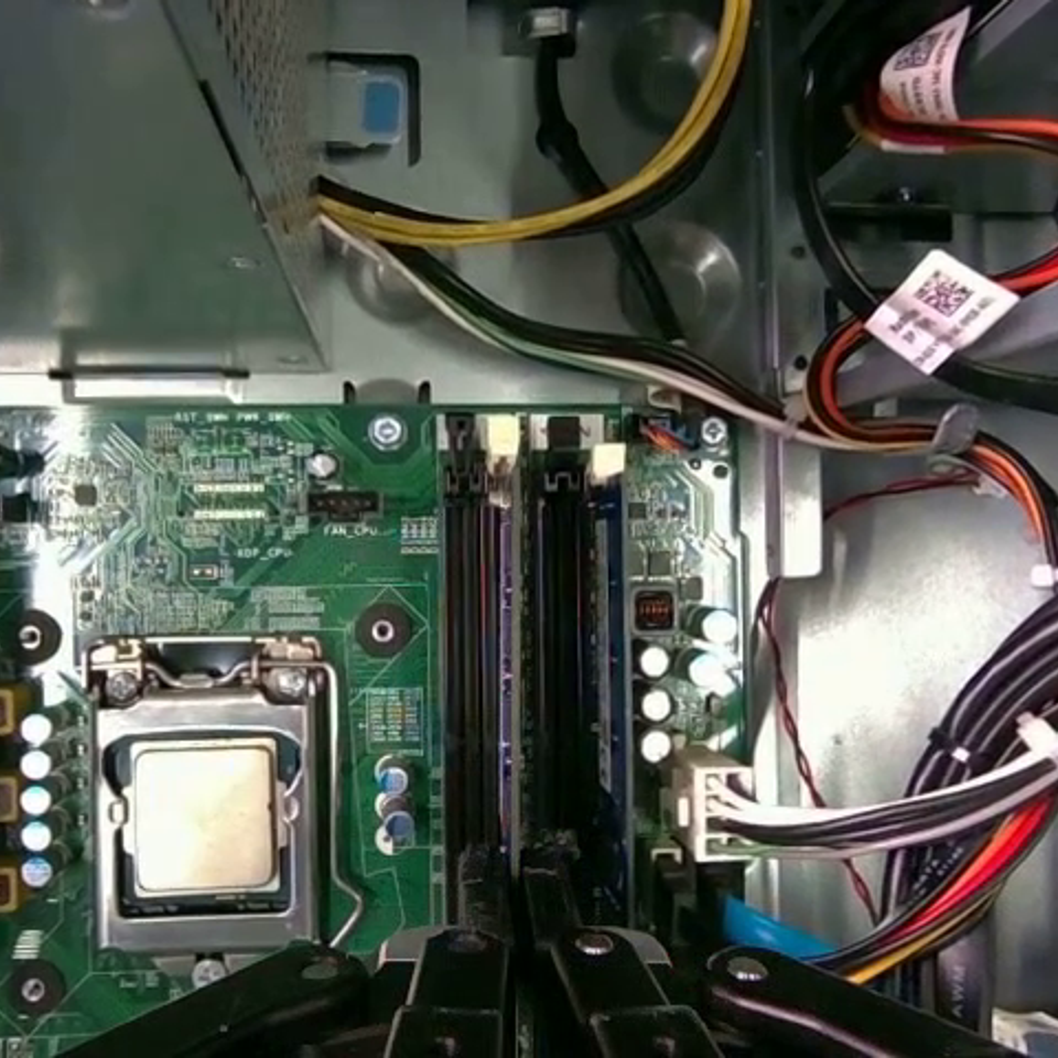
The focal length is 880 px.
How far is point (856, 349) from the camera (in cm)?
16.8
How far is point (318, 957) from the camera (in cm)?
10.0
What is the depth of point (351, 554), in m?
0.192
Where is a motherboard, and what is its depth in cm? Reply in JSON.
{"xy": [150, 695], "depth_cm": 18.4}
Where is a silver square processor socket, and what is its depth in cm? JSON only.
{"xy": [206, 792], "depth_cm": 18.3}
